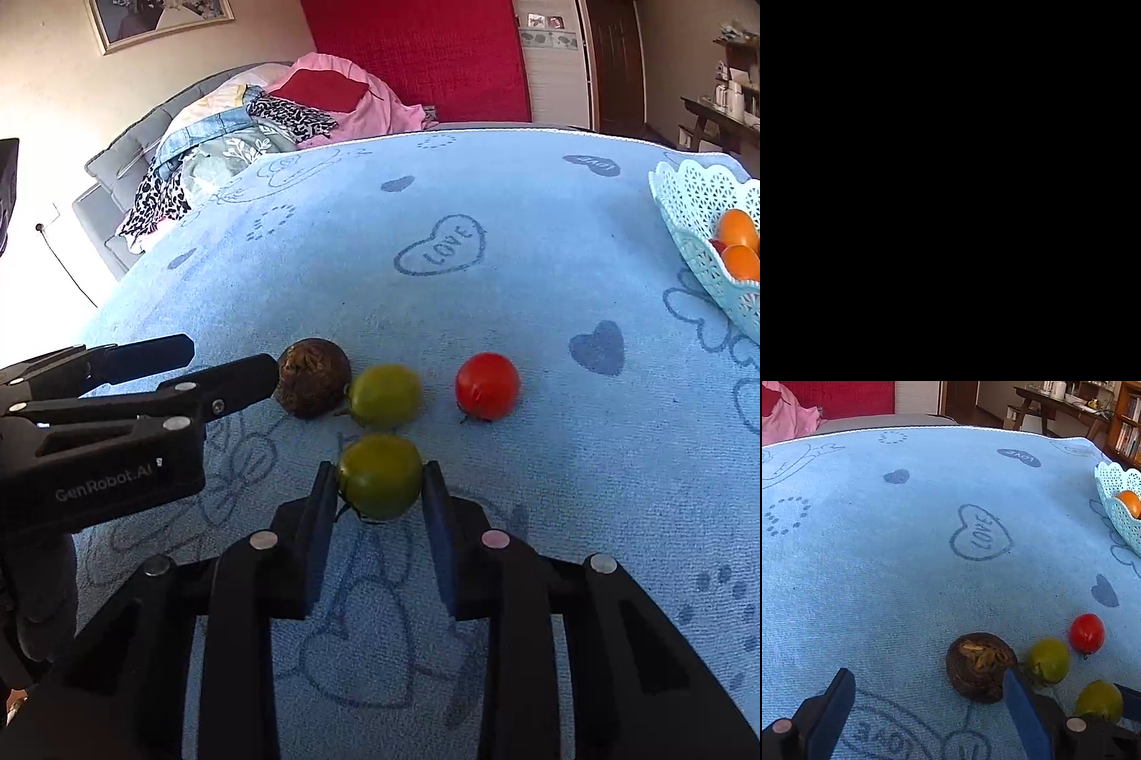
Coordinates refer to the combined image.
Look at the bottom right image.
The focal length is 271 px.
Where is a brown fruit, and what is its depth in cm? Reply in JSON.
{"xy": [980, 666], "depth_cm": 13.5}
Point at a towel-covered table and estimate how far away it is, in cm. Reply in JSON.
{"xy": [844, 575], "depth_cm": 19.1}
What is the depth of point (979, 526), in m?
0.241
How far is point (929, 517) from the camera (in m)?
0.242
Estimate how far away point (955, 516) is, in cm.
24.7
